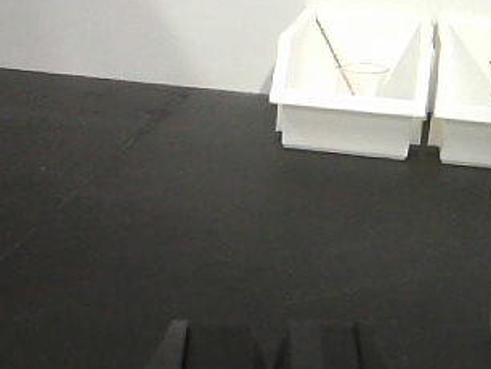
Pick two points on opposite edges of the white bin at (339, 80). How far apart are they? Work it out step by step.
Actual size ≈ 15.2 cm
Edge pixels: (273, 74), (427, 90)
Size in pixels = √((427 - 273)² + (90 - 74)²) = 155 px
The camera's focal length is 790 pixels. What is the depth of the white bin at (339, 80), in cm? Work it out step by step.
Depth = focal length × actual size / size in pixels = 790 × 15.2 / 155 = 77.5 cm
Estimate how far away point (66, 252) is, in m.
0.59
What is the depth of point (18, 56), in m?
1.05
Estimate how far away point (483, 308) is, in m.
0.53
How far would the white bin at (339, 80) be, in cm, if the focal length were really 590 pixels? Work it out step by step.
Depth = focal length × actual size / size in pixels = 590 × 15.2 / 155 = 57.9 cm
